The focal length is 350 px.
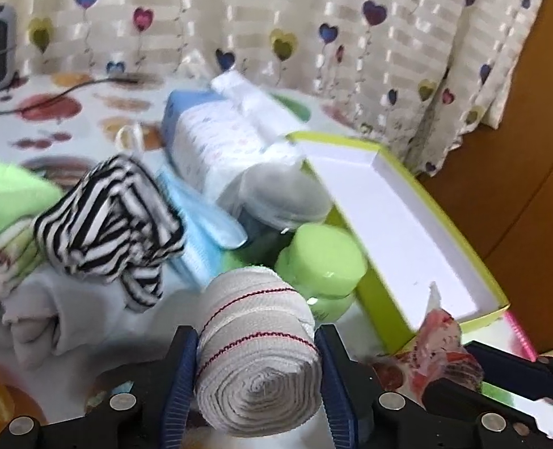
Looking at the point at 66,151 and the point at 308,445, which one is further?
the point at 66,151

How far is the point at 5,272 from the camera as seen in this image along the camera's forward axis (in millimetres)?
136

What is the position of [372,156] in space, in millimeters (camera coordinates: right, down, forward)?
(133, -95, 468)

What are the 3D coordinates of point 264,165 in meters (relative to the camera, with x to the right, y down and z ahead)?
(-0.009, -0.046, 0.272)

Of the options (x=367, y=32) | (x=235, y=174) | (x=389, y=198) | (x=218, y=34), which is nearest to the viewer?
(x=235, y=174)

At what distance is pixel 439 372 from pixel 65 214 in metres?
0.199

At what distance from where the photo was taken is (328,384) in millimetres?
96

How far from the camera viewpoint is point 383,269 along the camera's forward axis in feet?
1.042

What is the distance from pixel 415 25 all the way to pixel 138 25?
67.0cm

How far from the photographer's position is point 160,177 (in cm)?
20.8

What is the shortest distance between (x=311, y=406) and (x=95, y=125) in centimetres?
38.0

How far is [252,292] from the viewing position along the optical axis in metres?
0.129

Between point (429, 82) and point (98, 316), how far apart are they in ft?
3.391

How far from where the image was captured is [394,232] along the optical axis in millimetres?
372

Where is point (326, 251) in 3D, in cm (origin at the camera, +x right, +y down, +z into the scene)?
(3.1, 1.7, 21.6)

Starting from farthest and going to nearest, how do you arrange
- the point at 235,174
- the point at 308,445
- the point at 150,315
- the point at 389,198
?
the point at 389,198
the point at 235,174
the point at 150,315
the point at 308,445

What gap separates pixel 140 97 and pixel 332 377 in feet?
1.521

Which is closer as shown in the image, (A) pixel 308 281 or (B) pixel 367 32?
(A) pixel 308 281

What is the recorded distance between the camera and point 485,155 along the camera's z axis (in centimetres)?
95.0

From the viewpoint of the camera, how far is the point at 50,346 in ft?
0.493

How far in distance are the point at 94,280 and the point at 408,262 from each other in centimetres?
28.9

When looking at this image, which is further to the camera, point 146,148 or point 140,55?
point 140,55

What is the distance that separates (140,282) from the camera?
187 millimetres
